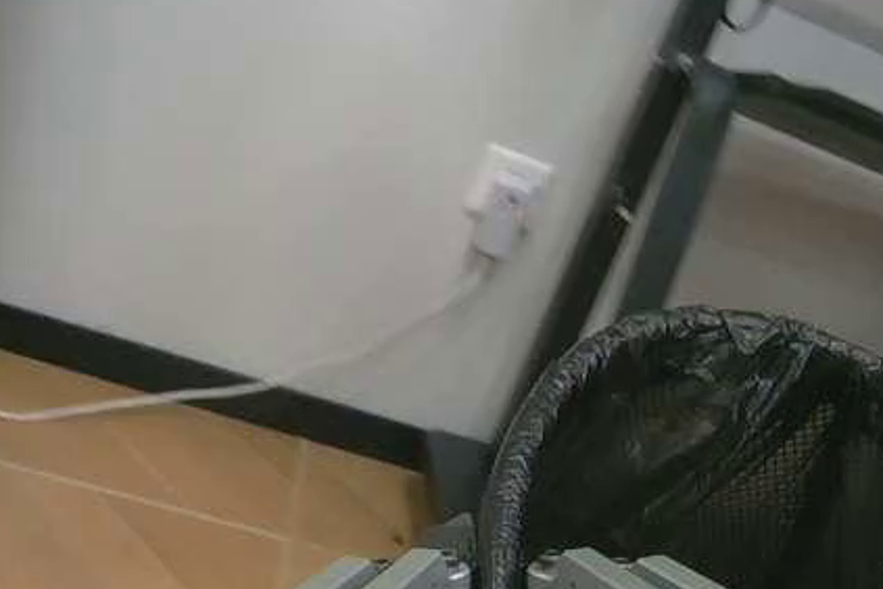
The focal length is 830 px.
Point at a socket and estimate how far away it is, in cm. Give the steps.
Location: (506, 189)
Endpoints: (474, 253), (524, 154)
Span in the image = √((524 − 474)² + (253 − 154)²) = 111 px
Actual span ≈ 13.0 cm
Depth = focal length × actual span / span in the image = 830 × 13.0 / 111 = 97.2 cm
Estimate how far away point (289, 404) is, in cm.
105.8
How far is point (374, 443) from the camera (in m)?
1.086
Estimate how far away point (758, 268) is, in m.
1.050
